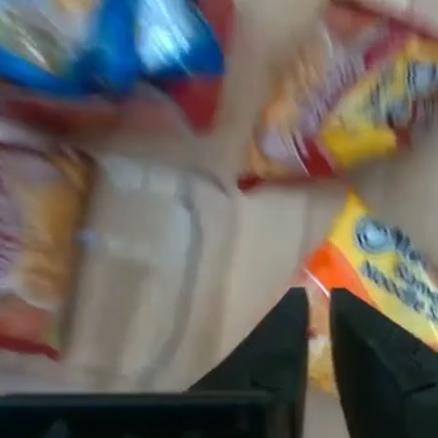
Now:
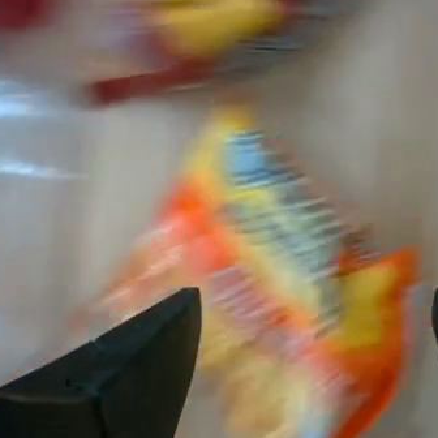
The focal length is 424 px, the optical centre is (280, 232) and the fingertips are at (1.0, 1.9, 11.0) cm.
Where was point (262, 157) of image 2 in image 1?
[385, 235]
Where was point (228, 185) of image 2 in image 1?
[363, 254]
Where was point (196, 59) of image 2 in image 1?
[343, 168]
